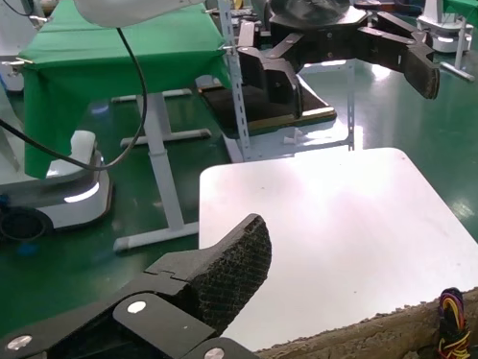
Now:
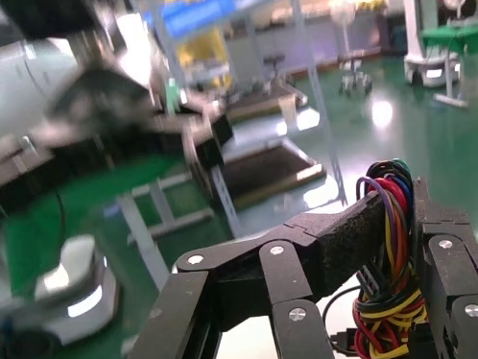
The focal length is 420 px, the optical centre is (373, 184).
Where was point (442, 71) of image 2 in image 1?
[454, 39]
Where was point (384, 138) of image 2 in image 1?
[383, 93]
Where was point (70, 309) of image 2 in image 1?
[66, 197]
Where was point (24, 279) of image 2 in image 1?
[39, 161]
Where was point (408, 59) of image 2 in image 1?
[422, 19]
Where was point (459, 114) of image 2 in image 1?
[462, 85]
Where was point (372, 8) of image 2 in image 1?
out of view
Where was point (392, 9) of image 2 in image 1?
out of view
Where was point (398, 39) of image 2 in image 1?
out of view
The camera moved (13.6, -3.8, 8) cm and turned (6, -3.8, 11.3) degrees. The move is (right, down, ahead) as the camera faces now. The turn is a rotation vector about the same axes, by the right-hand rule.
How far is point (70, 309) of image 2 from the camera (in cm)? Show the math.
Same point in image 1: (66, 197)
Lens distortion: small
With the camera's turn undone = (66, 197) rotated by (-6, 3.8, -11.3) degrees = (115, 295)
Shift in x = 115 - 70 = 45 px
Pixels from centre = 115 - 373 = -258 px
Depth = (focal length * move right - pixels from centre * move ahead) / shift = (420 * 13.6 - (-258) * 8) / 45 = (5712 - (-2064)) / 45 = 7776 / 45 = 172.8 cm
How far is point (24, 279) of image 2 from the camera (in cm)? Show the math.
Same point in image 1: (39, 161)
Lens distortion: too large to triangulate
Estimated depth: about 127.3 cm
